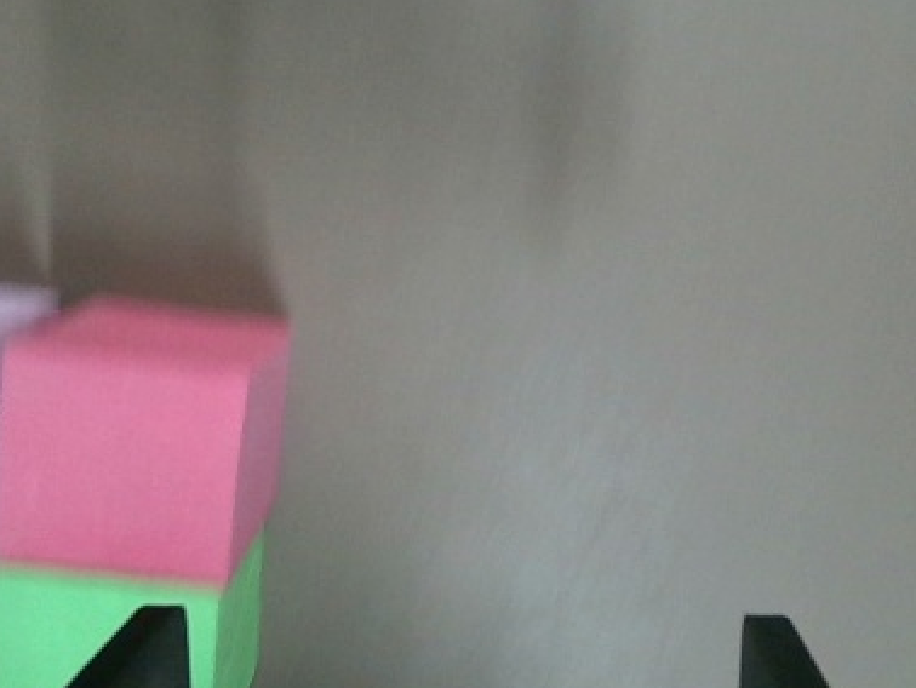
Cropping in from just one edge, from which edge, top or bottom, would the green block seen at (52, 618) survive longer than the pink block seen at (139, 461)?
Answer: top
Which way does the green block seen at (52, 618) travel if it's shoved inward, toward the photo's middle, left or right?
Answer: right
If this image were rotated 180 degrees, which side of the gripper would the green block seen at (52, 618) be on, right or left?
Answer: right
